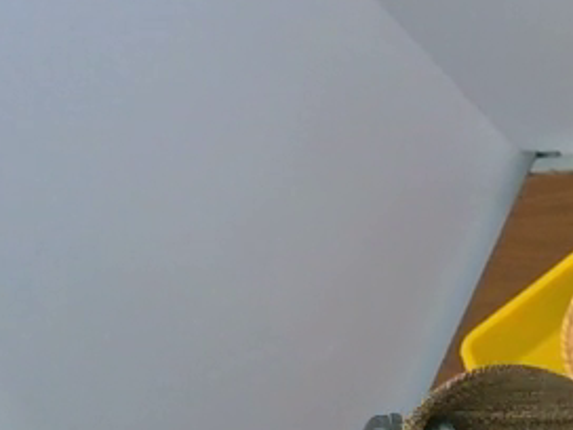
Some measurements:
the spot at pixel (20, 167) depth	74 cm.
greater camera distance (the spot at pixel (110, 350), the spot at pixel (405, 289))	The spot at pixel (405, 289).
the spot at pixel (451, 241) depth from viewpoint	99 cm.
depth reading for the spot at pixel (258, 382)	85 cm.
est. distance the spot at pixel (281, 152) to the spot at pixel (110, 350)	26 cm.
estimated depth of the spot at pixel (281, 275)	86 cm.
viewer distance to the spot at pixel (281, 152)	87 cm.
